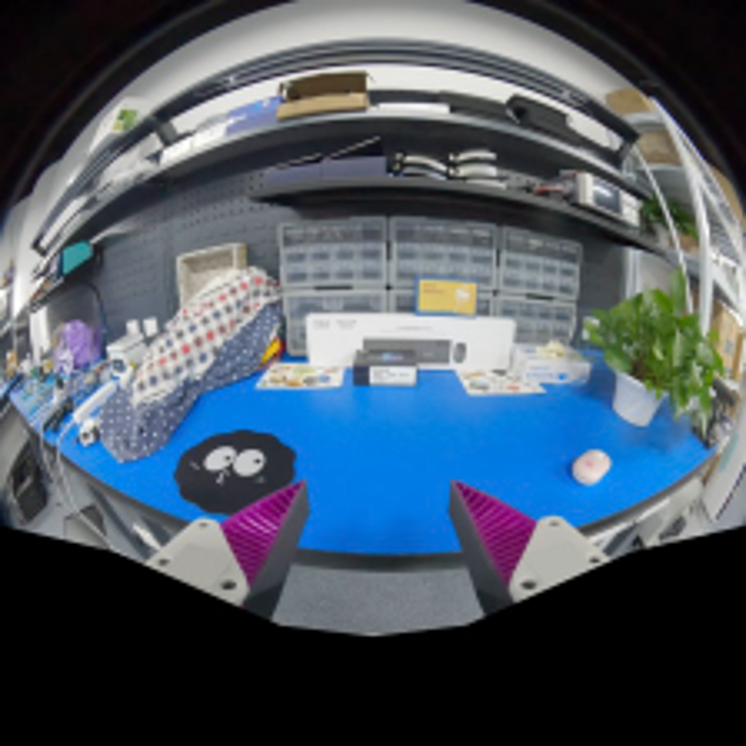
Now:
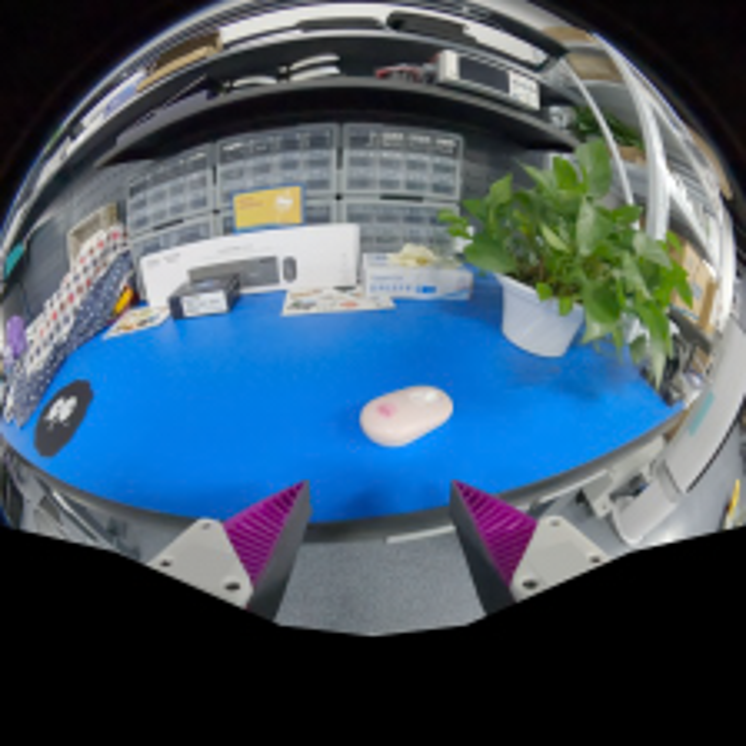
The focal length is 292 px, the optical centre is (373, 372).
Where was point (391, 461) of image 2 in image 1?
[590, 493]
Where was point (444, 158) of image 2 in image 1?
[568, 263]
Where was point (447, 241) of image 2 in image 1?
[566, 334]
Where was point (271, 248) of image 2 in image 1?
[448, 332]
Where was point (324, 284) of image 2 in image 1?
[485, 367]
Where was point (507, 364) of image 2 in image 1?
[623, 433]
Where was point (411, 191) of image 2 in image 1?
[546, 291]
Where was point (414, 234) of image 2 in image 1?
[545, 328]
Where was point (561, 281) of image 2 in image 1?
[655, 375]
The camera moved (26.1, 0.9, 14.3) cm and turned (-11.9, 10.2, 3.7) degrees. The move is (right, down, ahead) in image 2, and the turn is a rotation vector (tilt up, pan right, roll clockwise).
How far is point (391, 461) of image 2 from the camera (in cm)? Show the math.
Match in image 1: (590, 493)
Lens distortion: too large to triangulate
Estimated depth ≈ 25.9 cm
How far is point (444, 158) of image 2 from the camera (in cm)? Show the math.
Match in image 1: (568, 263)
Lens distortion: too large to triangulate
Estimated depth ≈ 52.4 cm
